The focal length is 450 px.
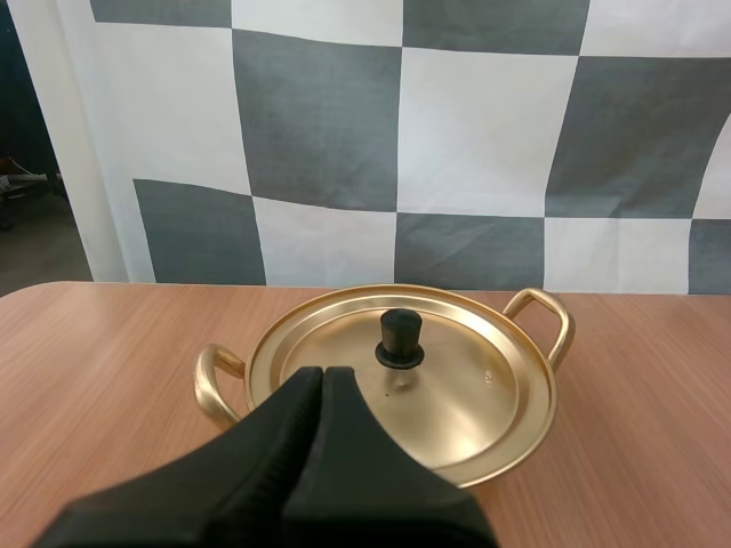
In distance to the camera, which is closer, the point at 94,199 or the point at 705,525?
the point at 705,525

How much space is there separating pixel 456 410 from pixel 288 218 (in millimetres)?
308

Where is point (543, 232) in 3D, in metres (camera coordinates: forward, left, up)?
(0.464, -0.177, 0.043)

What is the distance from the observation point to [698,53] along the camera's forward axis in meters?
0.376

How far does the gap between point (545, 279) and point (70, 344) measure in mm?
452

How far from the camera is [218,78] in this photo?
0.417 meters

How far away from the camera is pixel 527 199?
1.503 ft

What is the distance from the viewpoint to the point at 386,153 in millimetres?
438

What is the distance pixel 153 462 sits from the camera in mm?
271

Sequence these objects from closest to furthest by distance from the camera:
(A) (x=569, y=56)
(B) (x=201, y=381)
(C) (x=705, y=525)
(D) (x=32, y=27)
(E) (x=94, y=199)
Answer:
1. (B) (x=201, y=381)
2. (C) (x=705, y=525)
3. (A) (x=569, y=56)
4. (D) (x=32, y=27)
5. (E) (x=94, y=199)

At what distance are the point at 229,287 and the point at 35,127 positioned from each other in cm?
300.4

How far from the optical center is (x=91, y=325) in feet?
1.305

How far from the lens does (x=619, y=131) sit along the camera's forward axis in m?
0.419

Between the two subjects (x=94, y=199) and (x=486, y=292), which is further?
(x=94, y=199)

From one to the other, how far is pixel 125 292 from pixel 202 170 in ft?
0.489

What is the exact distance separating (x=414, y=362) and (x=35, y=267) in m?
2.305

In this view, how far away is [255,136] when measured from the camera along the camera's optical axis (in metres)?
0.434

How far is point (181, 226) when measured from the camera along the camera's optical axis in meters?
0.517

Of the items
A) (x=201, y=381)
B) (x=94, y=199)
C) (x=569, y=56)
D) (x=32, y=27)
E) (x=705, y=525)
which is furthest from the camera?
(x=94, y=199)

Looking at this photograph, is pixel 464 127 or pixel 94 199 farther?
pixel 94 199

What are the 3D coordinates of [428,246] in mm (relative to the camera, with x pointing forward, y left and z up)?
(460, -57, 28)

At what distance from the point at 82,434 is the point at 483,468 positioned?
0.260 m

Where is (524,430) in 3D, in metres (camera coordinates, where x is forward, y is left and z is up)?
(0.213, -0.073, -0.076)
